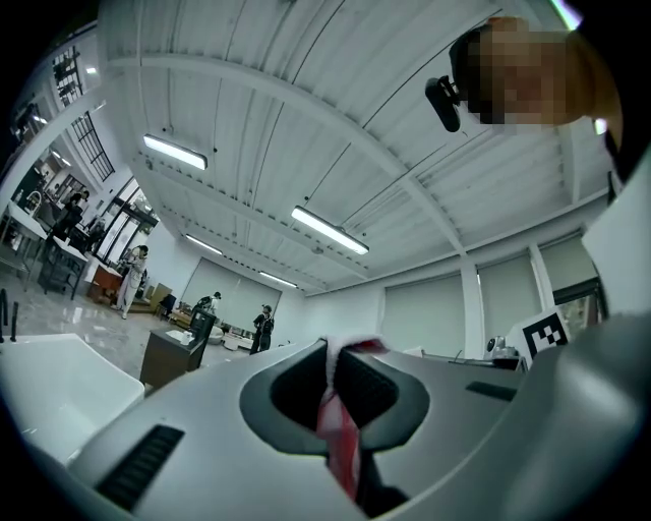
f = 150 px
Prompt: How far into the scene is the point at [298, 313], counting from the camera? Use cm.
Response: 534.8

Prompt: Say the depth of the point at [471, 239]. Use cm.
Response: 172.0

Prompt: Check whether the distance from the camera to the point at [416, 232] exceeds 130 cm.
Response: Yep

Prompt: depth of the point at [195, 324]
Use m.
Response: 2.033

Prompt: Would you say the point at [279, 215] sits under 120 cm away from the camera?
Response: Nope

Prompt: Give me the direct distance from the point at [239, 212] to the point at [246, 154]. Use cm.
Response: 104.5

